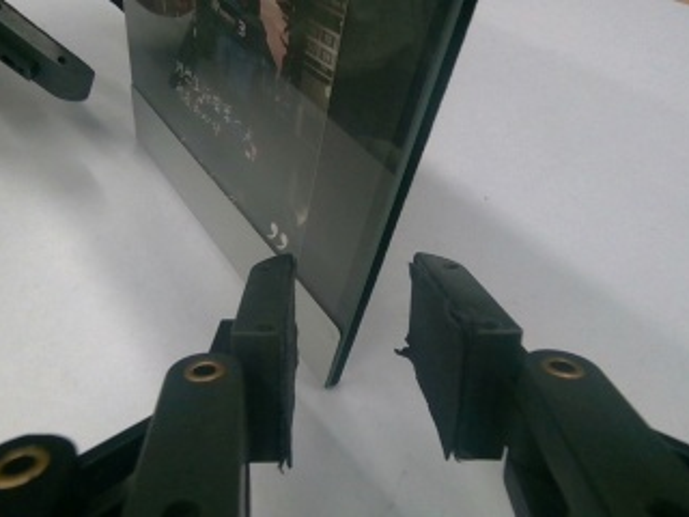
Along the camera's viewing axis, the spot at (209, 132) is 157mm out.
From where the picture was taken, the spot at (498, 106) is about 247mm away.
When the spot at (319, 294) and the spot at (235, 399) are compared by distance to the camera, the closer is the spot at (235, 399).
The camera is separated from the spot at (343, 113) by 102mm.
